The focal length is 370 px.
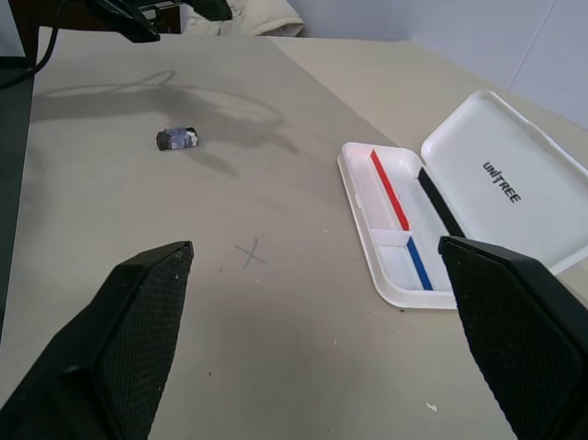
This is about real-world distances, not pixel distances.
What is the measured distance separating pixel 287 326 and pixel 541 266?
0.556 feet

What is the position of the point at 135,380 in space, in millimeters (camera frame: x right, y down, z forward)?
(-29, 29, 66)

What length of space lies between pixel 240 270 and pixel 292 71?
42.5 cm

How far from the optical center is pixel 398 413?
0.190 meters

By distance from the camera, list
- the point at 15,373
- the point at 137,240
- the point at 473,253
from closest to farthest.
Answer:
the point at 473,253 → the point at 15,373 → the point at 137,240

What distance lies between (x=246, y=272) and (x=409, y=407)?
0.128 m

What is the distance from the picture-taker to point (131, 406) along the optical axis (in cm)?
6.4

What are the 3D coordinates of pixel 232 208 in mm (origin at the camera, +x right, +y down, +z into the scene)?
(-52, -9, 306)

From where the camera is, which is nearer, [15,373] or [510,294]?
[510,294]

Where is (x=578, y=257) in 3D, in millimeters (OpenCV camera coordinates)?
(188, 25, 242)

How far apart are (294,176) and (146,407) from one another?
299 millimetres

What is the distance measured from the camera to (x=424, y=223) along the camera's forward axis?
1.052 feet

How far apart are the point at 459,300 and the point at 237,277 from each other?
17.7cm

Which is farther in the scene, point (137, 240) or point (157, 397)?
point (137, 240)

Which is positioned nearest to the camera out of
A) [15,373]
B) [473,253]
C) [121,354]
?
[121,354]

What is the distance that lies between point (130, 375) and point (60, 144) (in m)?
0.349

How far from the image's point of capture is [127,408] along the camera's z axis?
63 mm

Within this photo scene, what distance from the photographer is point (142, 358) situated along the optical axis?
0.224ft

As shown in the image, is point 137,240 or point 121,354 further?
point 137,240

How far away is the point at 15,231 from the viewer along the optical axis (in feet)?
0.848

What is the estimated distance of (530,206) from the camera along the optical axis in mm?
282

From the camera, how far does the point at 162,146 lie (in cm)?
35.1

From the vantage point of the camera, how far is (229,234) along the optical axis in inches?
11.07
